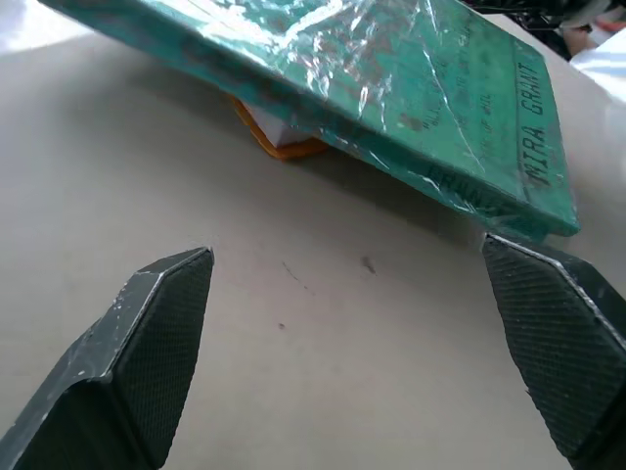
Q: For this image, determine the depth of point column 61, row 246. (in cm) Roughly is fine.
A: 12 cm
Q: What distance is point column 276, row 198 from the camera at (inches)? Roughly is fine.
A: 7 in
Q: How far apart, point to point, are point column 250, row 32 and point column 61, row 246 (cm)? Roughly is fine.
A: 11 cm
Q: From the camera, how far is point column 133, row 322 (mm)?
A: 64 mm
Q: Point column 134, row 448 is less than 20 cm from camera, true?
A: yes
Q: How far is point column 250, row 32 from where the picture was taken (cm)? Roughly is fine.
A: 16 cm
